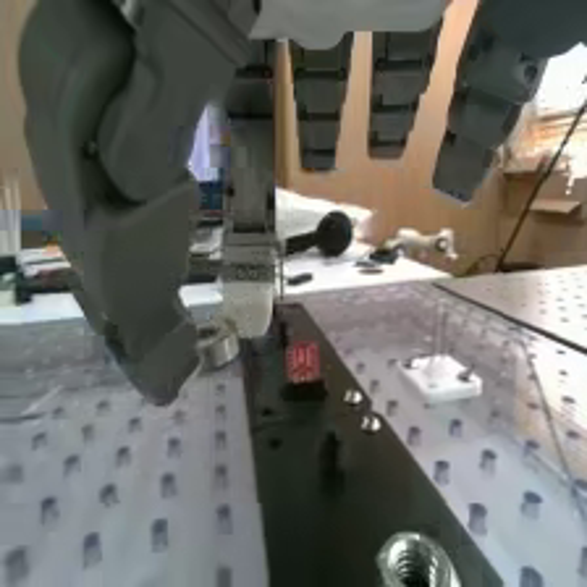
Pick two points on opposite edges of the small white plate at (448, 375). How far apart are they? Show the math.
Actual size ≈ 4.3 cm
Opposite edges: (408, 380), (476, 372)
Size in pixels = √((476 - 408)² + (380 - 372)²) = 68 px
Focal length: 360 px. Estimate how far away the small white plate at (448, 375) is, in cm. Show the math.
Depth = focal length × actual size / size in pixels = 360 × 4.3 / 68 = 22.8 cm
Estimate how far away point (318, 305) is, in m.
0.395
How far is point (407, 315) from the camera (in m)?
0.354
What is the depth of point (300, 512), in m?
0.134
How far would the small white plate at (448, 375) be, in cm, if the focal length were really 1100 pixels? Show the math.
Depth = focal length × actual size / size in pixels = 1100 × 4.3 / 68 = 69.6 cm
